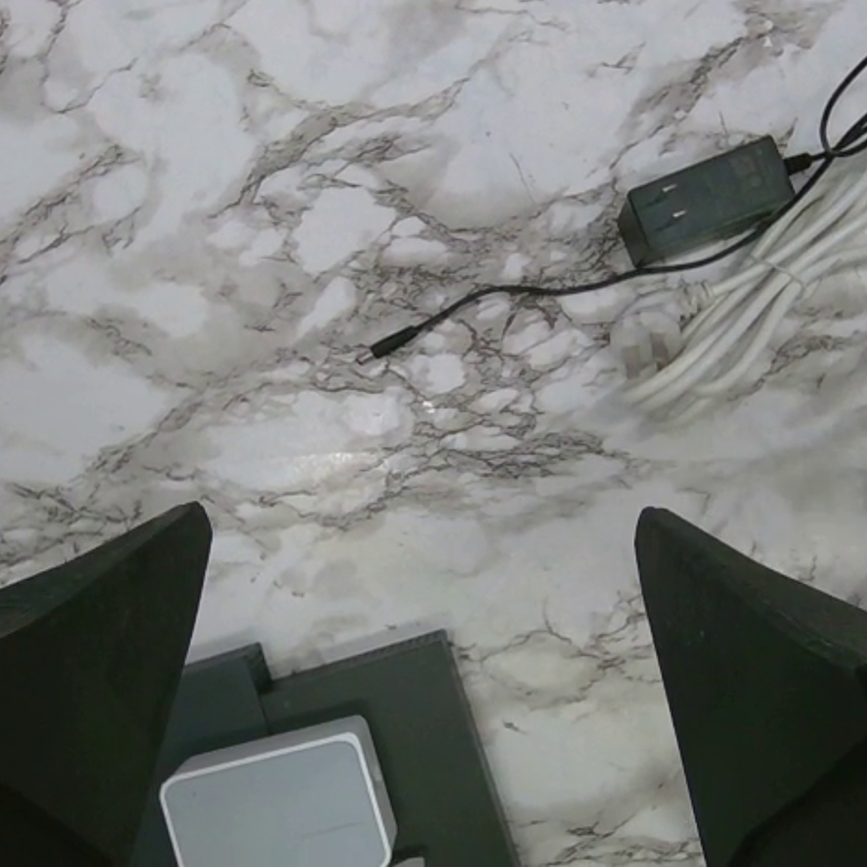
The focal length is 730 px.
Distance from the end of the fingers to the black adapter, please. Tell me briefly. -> 0.265 meters from the fingertips.
